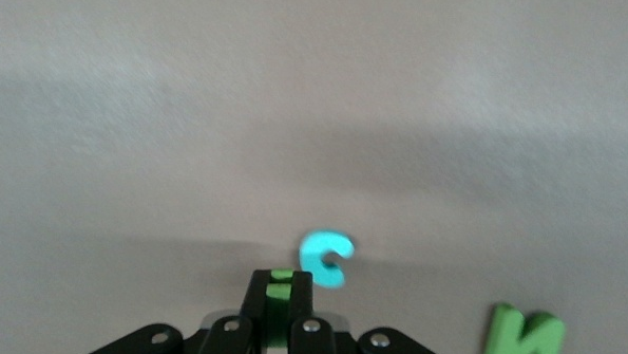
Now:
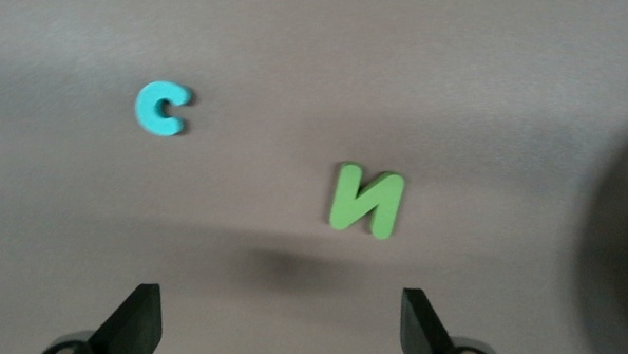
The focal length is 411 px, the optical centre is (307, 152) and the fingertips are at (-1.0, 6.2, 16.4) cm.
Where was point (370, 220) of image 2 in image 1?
out of view
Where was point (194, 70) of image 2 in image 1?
[359, 219]
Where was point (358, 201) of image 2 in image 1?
[519, 346]
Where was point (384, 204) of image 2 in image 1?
[545, 350]
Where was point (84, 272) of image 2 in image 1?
out of view
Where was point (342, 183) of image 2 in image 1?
[503, 328]
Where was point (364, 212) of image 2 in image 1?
out of view
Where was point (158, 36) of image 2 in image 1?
[327, 187]
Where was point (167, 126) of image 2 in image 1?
[333, 277]
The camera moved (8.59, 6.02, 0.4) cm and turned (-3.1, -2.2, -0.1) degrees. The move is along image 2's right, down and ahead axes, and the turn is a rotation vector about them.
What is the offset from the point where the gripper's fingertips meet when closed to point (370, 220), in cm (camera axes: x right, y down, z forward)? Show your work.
Match in image 1: out of view, so can't triangulate
Estimated depth ≈ 20.0 cm
Right of the camera = (x - centre x) · depth / focal length = (370 - 307) · 20.0 / 411 = 3.1 cm
Down from the camera = (y - centre y) · depth / focal length = (220 - 152) · 20.0 / 411 = 3.3 cm
Offset = (right, down, depth) - fingertips = (3.1, 3.3, 20.0) - (-1.0, 6.2, 16.4) = (4.1, -2.9, 3.6) cm
Would the fingertips close on that exact spot? no
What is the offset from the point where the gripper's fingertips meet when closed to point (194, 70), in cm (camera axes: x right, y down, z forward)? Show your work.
Match in image 1: (359, 219)
Lens distortion: small
Without the rotation = (359, 219) rotated by (3.1, 2.2, 0.1) degrees = (375, 197)
Disparity in x = 375 - 194 = 181 px
Pixels from centre = 375 - 307 = 68 px
Depth = (focal length · move right - pixels from centre · move ahead) / disparity = (411 · 8.59 - 68 · 0.4) / 181 = (3530.49 - 27.2) / 181 = 3503.29 / 181 = 19.4 cm
Right of the camera = (x - centre x) · depth / focal length = (194 - 307) · 19.4 / 411 = -5.3 cm
Down from the camera = (y - centre y) · depth / focal length = (70 - 152) · 19.4 / 411 = -3.9 cm
Offset = (right, down, depth) - fingertips = (-5.3, -3.9, 19.4) - (-1.0, 6.2, 16.4) = (-4.3, -10.1, 3.0) cm
Would the fingertips close on that exact spot? no
